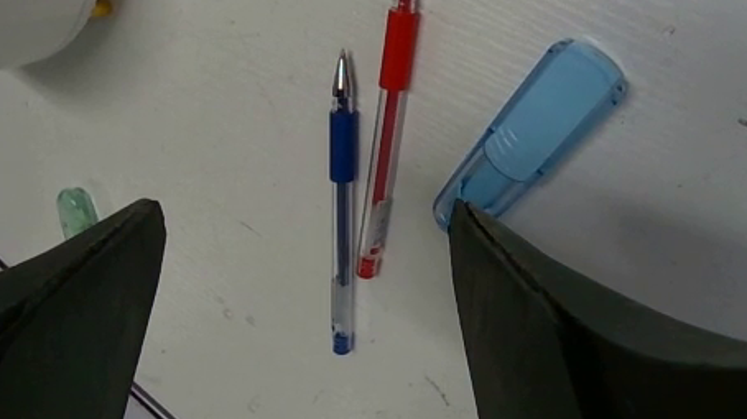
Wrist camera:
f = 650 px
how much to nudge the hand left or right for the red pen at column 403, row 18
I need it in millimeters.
Best guess: 31 millimeters to the right.
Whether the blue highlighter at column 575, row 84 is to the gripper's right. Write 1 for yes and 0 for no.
1
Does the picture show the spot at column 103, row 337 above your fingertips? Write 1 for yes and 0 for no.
0.
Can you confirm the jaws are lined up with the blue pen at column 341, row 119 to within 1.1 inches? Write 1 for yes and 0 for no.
0
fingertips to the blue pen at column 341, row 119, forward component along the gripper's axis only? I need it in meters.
0.089 meters from the fingertips.
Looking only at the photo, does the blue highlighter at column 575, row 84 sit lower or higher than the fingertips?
In the photo, the blue highlighter at column 575, row 84 appears higher than the fingertips.
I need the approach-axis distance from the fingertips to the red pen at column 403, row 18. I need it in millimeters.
About 100 millimeters, forward only.
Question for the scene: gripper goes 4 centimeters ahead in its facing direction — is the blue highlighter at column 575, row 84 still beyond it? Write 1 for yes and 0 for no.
1
